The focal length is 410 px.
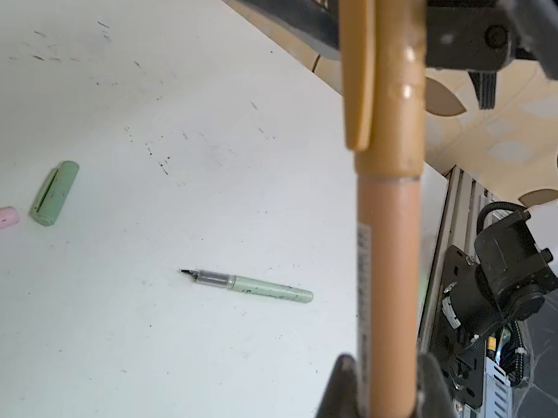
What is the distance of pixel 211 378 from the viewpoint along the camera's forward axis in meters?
0.361

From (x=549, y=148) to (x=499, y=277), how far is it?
366mm

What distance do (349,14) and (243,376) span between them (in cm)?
34.7

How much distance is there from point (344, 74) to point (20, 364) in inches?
13.05

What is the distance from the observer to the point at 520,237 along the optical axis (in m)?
0.390

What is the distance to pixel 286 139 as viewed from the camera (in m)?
0.560

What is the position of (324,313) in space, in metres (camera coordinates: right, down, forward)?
(0.050, 0.096, 0.430)

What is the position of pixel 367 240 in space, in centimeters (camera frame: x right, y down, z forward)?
(1.4, 0.5, 6.5)

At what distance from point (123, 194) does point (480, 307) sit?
38.2cm

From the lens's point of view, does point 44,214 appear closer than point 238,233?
Yes

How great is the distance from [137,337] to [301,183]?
239 mm

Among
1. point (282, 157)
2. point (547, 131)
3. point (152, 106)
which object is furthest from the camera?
point (547, 131)

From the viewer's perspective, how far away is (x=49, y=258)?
371 millimetres

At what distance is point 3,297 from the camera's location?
0.347 m

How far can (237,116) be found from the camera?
0.547m

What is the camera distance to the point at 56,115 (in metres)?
0.446

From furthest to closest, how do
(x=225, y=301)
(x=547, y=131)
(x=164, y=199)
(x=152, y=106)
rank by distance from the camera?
(x=547, y=131), (x=152, y=106), (x=164, y=199), (x=225, y=301)

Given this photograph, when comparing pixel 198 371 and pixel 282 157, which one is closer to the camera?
pixel 198 371

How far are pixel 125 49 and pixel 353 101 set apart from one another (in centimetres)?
53.7

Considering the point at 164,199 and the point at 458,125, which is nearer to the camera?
the point at 164,199

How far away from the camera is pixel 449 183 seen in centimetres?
67.6

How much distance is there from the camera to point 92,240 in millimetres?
391

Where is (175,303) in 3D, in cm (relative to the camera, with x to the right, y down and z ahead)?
(-7.8, 7.0, 38.4)
